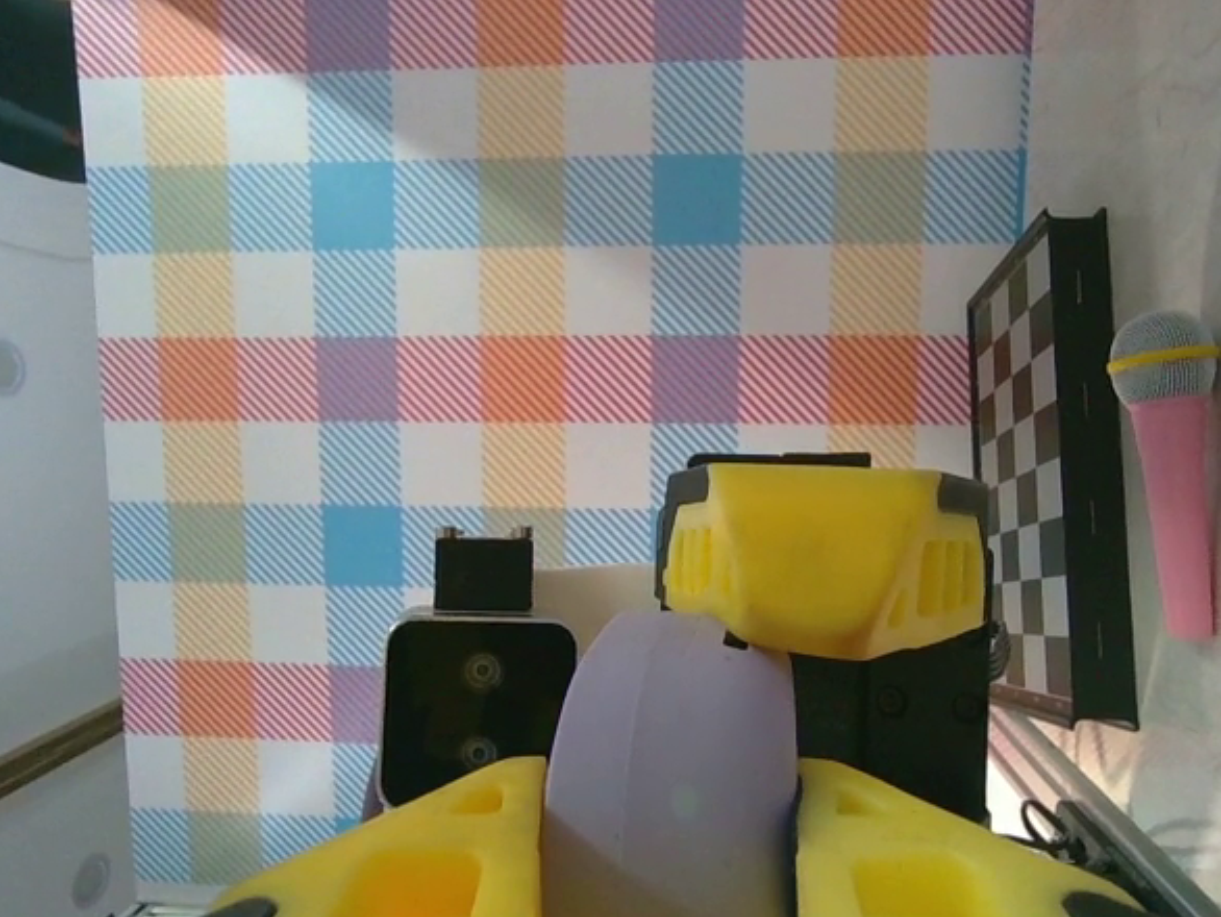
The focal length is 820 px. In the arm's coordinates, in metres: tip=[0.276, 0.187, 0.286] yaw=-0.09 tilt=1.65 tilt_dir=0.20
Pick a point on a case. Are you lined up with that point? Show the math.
Case: pixel (674, 809)
Spot straight below the gripper: right of the picture
Gap right in the picture ≈ -0.009 m
Gap up in the picture ≈ -0.015 m
Picture right, in the arm's axes = (cos(yaw), sin(yaw)) = (cos(-0.09), sin(-0.09)) = (0.996, -0.090)
Picture up, in the arm's axes = (-sin(yaw), cos(yaw)) = (0.090, 0.996)
Move = gap right × picture right + gap up × picture up = -0.009 × (0.996, -0.090) + (-0.015) × (0.090, 0.996) = (-0.010, -0.014) m
New position = tip + move = (0.276, 0.187) + (-0.010, -0.014) = (0.266, 0.173) m
Length of the move = √((-0.010)² + (-0.014)²) = 0.017 m
Lined up (within 0.02 m)? 0.017 < 0.02, so yes
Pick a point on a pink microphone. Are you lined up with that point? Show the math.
Pink microphone: pixel (1163, 474)
Spot straight below the gripper: right of the picture
Gap right in the picture ≈ 0.311 m, after correcting for the viewing angle (in raw pixels, the point is left of the landing spot)
Gap up in the picture ≈ 0.206 m
Picture right, in the arm's axes = (cos(yaw), sin(yaw)) = (cos(-0.09), sin(-0.09)) = (0.996, -0.090)
Picture up, in the arm's axes = (-sin(yaw), cos(yaw)) = (0.090, 0.996)
Move = gap right × picture right + gap up × picture up = 0.311 × (0.996, -0.090) + 0.206 × (0.090, 0.996) = (0.328, 0.177) m
New position = tip + move = (0.276, 0.187) + (0.328, 0.177) = (0.604, 0.364) m
Length of the move = √(0.328² + 0.177²) = 0.373 m
Lined up (within 0.02 m)? 0.373 ≥ 0.02, so no
